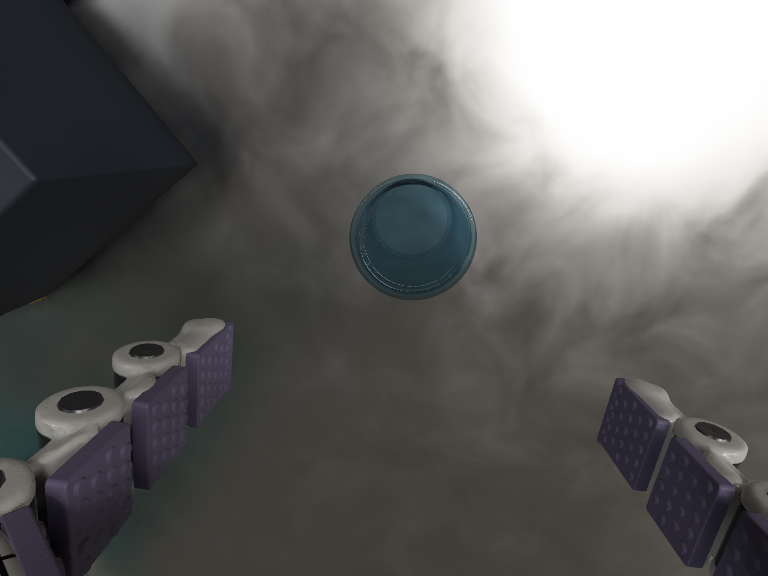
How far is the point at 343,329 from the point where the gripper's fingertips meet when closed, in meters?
0.166

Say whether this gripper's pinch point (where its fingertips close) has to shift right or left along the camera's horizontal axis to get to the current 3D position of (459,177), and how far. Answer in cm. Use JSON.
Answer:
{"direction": "right", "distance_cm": 3.3}

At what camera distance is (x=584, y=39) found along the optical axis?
0.830 feet

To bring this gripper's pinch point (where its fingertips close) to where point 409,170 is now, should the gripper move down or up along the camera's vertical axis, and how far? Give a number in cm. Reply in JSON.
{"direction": "up", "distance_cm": 9.8}

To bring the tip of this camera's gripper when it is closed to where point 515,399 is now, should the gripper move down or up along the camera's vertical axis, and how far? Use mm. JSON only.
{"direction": "down", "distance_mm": 46}

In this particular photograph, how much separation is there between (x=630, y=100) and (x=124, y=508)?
0.953 feet

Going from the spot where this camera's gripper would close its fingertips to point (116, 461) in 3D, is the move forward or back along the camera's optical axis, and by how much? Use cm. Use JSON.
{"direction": "back", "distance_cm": 5.8}

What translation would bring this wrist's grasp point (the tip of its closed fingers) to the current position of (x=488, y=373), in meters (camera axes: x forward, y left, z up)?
(0.166, -0.058, -0.028)

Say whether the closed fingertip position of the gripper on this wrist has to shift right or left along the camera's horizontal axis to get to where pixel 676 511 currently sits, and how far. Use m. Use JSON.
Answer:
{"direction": "right", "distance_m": 0.056}

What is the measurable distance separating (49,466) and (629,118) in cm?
29.4

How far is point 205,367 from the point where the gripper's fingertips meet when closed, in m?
0.062

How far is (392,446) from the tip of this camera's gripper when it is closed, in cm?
20.4

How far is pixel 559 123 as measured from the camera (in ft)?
0.872

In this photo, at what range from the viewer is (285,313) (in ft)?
1.007

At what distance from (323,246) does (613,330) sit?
0.190m

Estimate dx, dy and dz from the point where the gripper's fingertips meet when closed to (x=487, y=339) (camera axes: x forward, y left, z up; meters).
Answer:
(0.159, -0.056, -0.004)

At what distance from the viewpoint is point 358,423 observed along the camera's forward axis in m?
0.328

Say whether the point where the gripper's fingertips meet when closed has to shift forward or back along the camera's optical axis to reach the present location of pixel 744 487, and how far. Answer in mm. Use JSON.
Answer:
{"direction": "back", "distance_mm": 48}

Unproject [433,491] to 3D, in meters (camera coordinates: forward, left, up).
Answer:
(0.342, -0.036, -0.147)

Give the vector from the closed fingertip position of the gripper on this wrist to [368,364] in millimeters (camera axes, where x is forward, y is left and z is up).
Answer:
(168, 21, -22)
